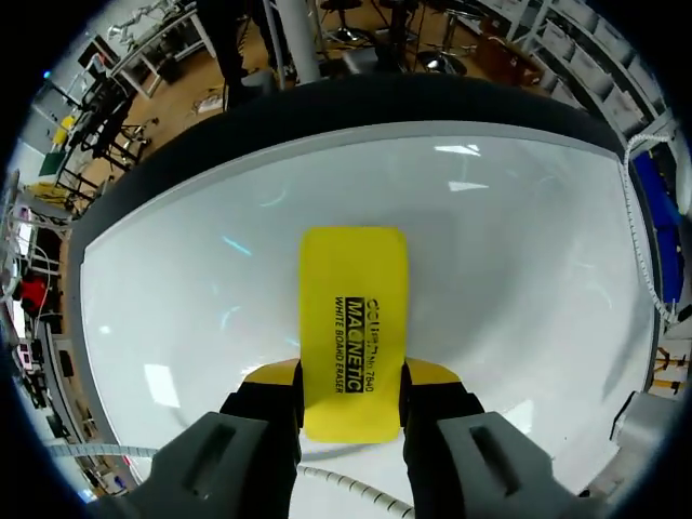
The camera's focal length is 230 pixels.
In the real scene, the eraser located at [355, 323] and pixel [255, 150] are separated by 14.6 cm, point to point.
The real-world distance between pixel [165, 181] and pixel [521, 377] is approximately 33.8 cm.
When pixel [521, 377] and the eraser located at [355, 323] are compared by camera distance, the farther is pixel [521, 377].
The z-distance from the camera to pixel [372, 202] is 13.4 cm.
